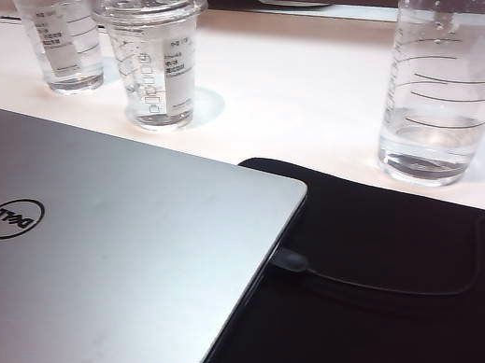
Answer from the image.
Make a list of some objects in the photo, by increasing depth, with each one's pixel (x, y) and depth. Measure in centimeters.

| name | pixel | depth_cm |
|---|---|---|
| clear plastic cup | [152, 41] | 34.1 |
| clear plastic cup | [64, 35] | 43.7 |

